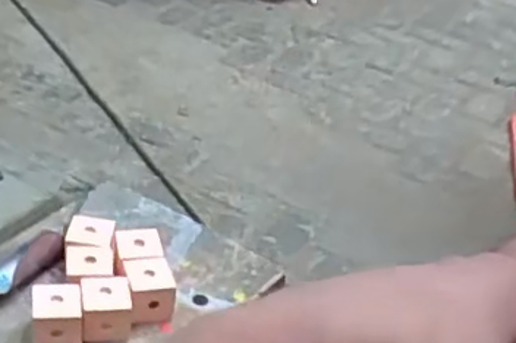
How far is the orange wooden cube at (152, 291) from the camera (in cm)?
55.7
